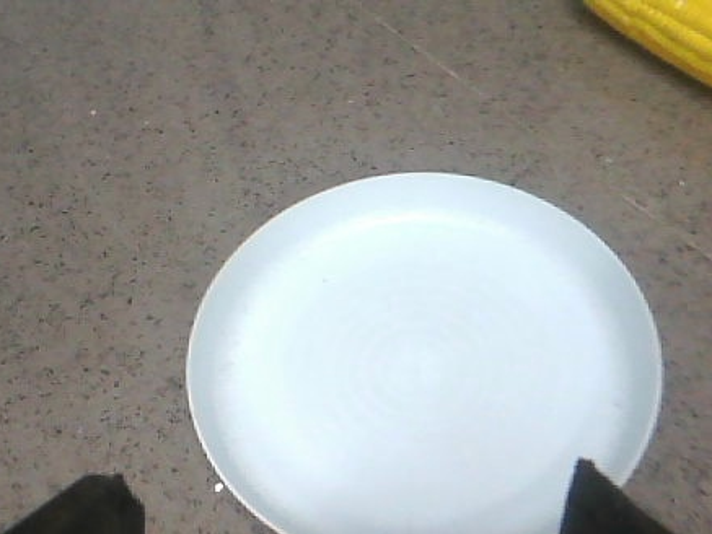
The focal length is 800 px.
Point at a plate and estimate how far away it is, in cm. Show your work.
Pixel: (419, 342)
Opposite edges: (188, 373), (660, 373)
Size in the image = 660 - 188 = 472 px
Real size ≈ 18.0 cm
Depth = focal length · real size / size in the image = 800 · 18.0 / 472 = 30.5 cm
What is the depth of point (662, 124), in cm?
39.3
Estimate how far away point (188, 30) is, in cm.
45.2
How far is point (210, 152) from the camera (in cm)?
40.2
